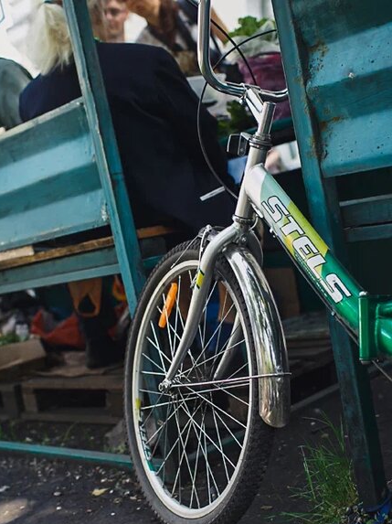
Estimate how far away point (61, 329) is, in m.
5.137
